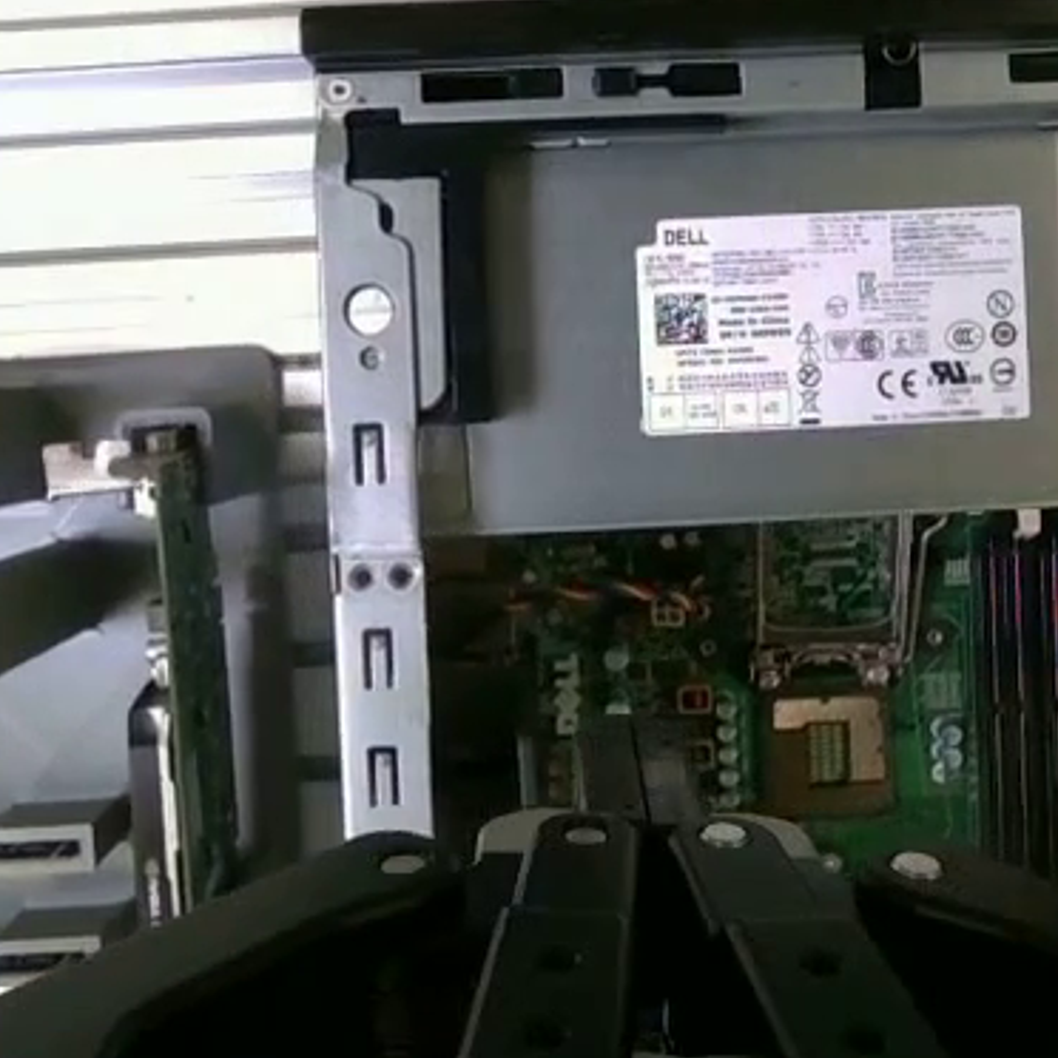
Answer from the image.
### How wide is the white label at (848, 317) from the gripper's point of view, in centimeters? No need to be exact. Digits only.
4

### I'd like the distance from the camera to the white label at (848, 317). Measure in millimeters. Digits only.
223

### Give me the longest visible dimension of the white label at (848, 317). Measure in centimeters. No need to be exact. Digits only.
8

